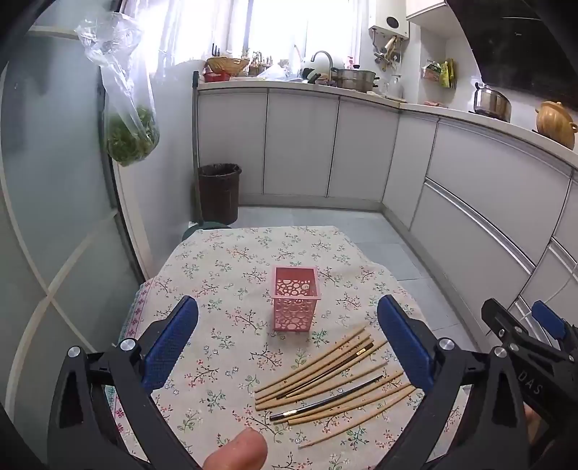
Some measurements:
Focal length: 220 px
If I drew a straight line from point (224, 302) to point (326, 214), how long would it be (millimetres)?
1073
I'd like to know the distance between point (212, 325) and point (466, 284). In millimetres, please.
904
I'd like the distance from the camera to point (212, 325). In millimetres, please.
380
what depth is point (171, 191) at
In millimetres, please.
878
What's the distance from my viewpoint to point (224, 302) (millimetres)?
430
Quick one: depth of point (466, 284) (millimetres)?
666
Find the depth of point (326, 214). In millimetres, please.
1400
